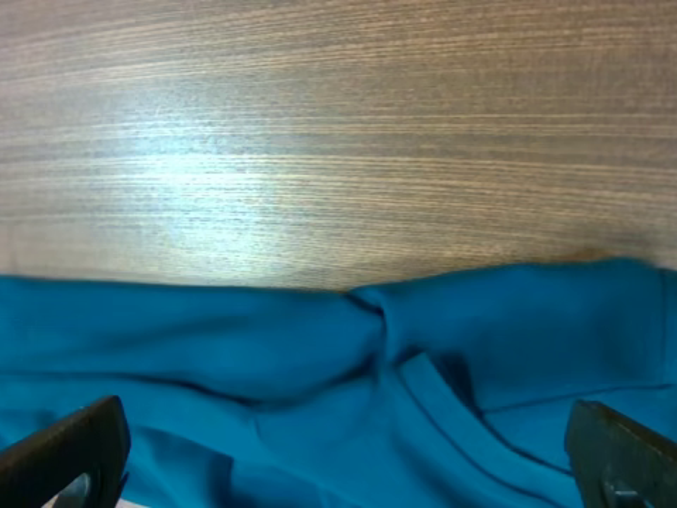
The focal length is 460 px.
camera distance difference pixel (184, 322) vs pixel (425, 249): 5.4 cm
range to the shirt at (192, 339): 31.3 cm
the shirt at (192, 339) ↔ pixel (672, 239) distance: 29.1 cm
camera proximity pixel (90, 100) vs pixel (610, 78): Pixel (610, 78)
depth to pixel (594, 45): 23.2 cm
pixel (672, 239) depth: 22.7 cm
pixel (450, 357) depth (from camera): 24.3 cm
